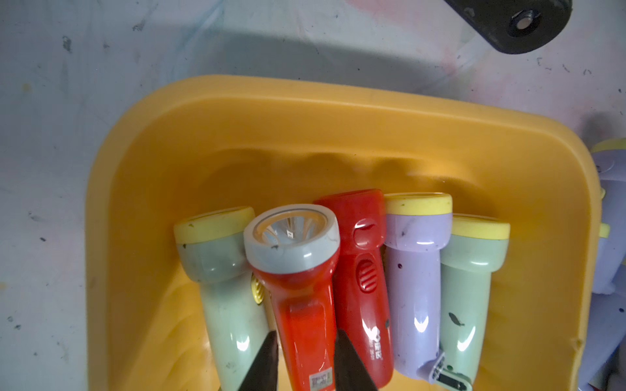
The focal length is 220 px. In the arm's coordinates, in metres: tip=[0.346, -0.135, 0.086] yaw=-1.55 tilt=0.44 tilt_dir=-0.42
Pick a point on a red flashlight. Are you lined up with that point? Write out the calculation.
Red flashlight: at (359, 287)
Spot straight below the gripper: (302, 321)
Gap right in the image ≈ 0.038 m
Gap up in the image ≈ 0.004 m
Image right, in the arm's axes = (cos(yaw), sin(yaw)) = (cos(-1.55), sin(-1.55)) = (0.021, -1.000)
Image up, in the arm's axes = (-sin(yaw), cos(yaw)) = (1.000, 0.021)
Move = gap right * image right + gap up * image up = 0.038 * (0.021, -1.000) + 0.004 * (1.000, 0.021) = (0.005, -0.038) m
Goal = tip + move = (0.346, -0.135) + (0.005, -0.038) = (0.351, -0.173) m
Distance to move = sqrt(0.005^2 + (-0.038)^2) = 0.038 m
Lined up (within 0.02 m)? 0.038 >= 0.02, so no
